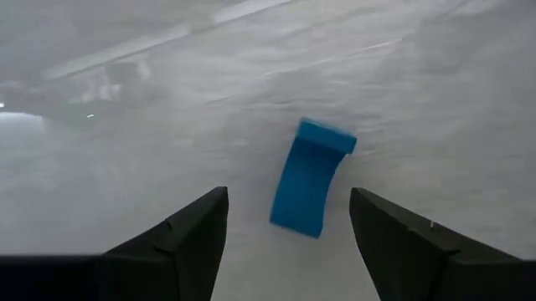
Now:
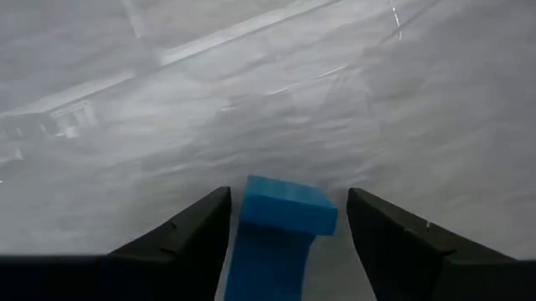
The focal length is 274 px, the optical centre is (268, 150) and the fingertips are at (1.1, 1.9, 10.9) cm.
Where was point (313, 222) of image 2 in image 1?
[340, 143]
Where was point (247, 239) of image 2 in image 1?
[297, 154]
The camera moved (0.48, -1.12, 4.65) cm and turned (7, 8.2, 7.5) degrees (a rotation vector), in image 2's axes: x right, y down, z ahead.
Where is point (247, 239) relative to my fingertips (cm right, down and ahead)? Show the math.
Match in image 1: (297, 154)
Lens distortion: small
Corrected for the turn = (297, 154) rotated by (-7, -8.2, -7.5) degrees = (260, 186)
Disparity in y = 186 - 239 = -53 px
Pixels from centre = 186 - 150 = 36 px
Depth = (focal length × move down - pixels from centre × move ahead) / disparity = (274 × (-1.12) - 36 × 4.65) / (-53) = (-306.88 - 167.4) / (-53) = -474.28 / (-53) = 8.9 cm
Right of the camera = (x - centre x) × depth / focal length = (247 - 268) × 8.9 / 274 = -0.7 cm
Down from the camera = (y - centre y) × depth / focal length = (239 - 150) × 8.9 / 274 = 2.9 cm
Offset = (right, down, depth) - fingertips = (-0.7, 2.9, 8.9) - (1.1, 1.9, 10.9) = (-1.8, 1.0, -2.0) cm
Is that point where the fingertips would close? yes
